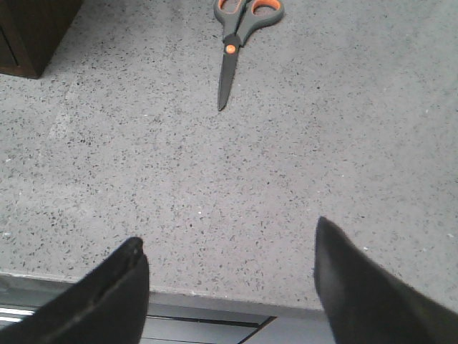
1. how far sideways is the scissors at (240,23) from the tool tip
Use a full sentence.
With respect to the gripper tips, the lateral displacement of the scissors at (240,23) is 1.0 centimeters to the right.
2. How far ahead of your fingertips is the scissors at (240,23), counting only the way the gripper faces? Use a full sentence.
Only counting the approach direction, the scissors at (240,23) are forward of the fingertip plane by 32.8 centimeters.
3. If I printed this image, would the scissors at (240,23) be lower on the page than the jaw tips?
No.
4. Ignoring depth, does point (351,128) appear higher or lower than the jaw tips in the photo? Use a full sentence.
Point (351,128) is higher in the photo.
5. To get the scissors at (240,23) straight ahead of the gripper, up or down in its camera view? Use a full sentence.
To point right at the scissors at (240,23), the image-frame shift for the gripper is up.
